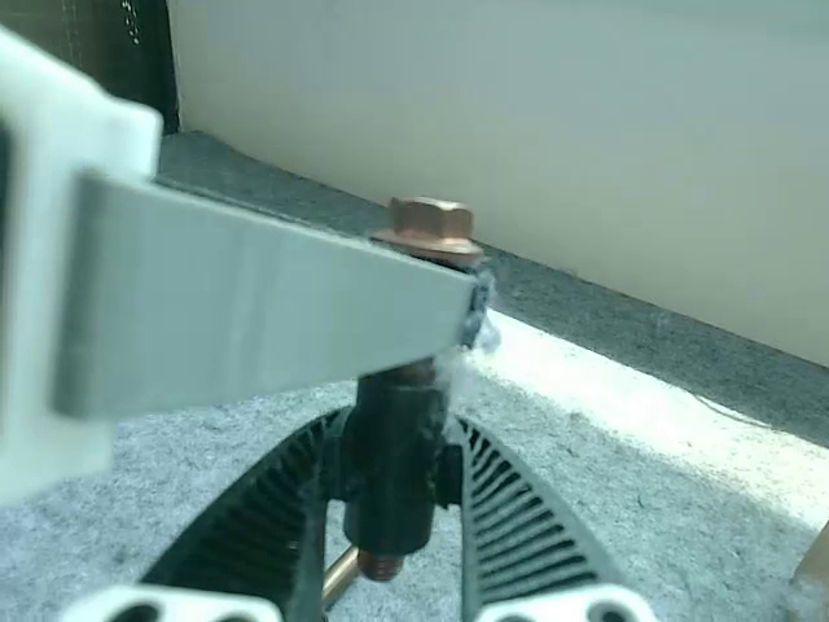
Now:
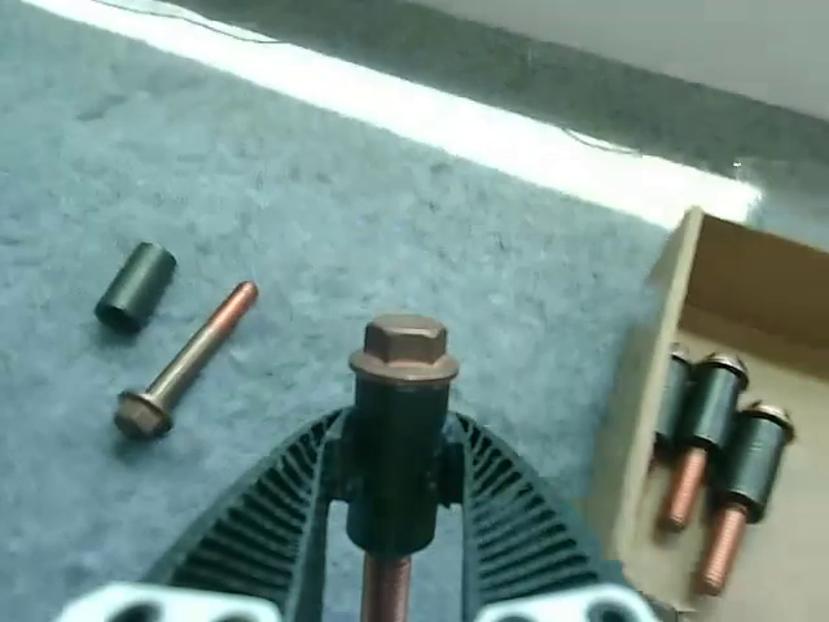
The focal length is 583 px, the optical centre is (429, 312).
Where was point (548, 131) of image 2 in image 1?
[681, 396]
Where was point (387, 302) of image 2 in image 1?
hidden
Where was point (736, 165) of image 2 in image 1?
out of view
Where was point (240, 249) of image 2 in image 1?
hidden
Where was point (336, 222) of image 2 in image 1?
hidden
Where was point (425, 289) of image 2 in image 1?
hidden
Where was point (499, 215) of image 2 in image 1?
[636, 472]
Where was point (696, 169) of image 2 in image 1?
out of view
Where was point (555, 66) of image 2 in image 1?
[683, 336]
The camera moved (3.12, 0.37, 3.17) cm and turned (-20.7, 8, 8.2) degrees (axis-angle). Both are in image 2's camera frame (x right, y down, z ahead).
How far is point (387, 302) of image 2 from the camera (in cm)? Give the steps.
Same point in image 1: hidden, so can't triangulate
Depth by eye ≈ 25.3 cm
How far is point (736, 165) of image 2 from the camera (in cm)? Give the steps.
Same point in image 1: out of view, so can't triangulate
Depth by eye ≈ 34.7 cm
